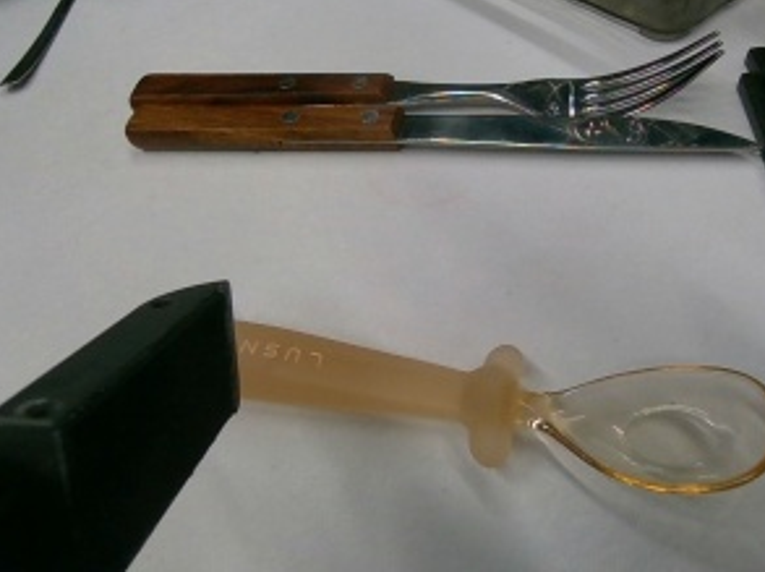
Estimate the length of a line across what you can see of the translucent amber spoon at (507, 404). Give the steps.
Real size ≈ 2.7 cm
Edges: (502, 462), (513, 348)
Size in the image = √((513 - 502)² + (462 - 348)²) = 115 px
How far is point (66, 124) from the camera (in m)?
0.217
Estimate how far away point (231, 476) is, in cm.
12.7
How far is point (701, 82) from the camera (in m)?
0.186
